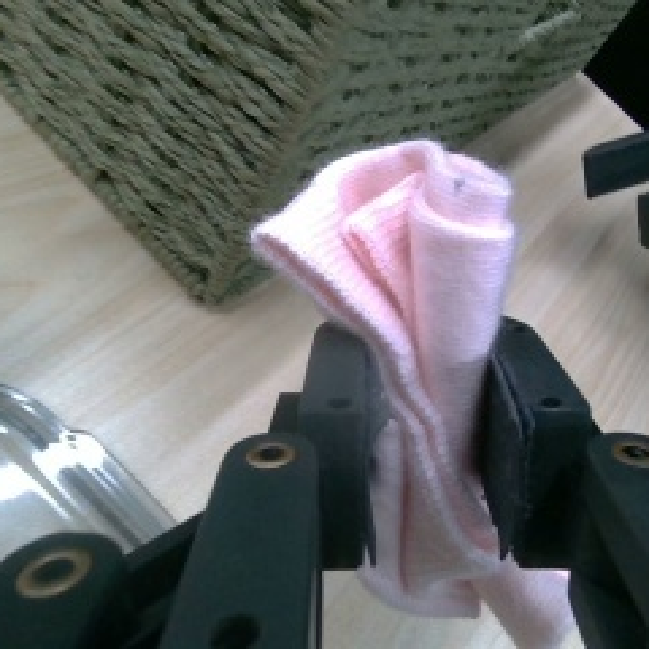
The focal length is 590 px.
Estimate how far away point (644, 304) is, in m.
0.33
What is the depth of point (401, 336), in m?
0.09
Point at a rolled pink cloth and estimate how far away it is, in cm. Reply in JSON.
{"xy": [420, 271], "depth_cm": 8.4}
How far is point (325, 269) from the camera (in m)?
0.09
